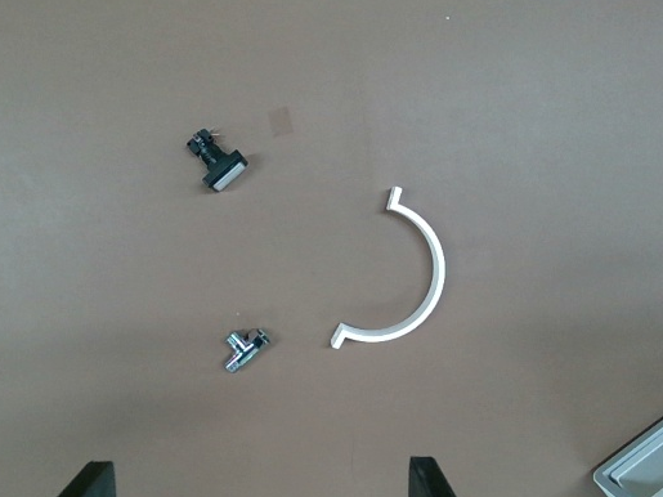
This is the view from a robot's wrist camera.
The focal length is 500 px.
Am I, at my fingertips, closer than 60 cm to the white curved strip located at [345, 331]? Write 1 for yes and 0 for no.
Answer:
1
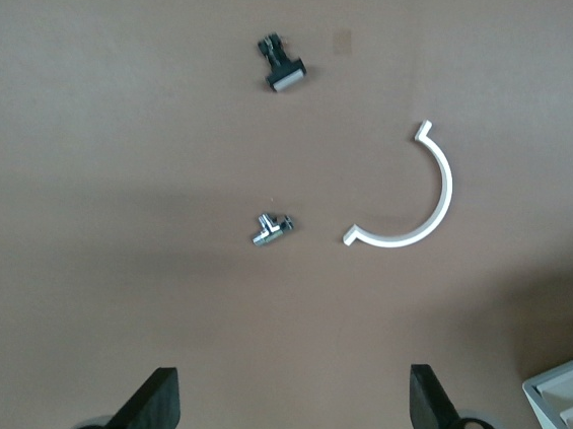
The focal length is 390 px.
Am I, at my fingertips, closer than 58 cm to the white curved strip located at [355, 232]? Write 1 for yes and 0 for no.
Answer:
1
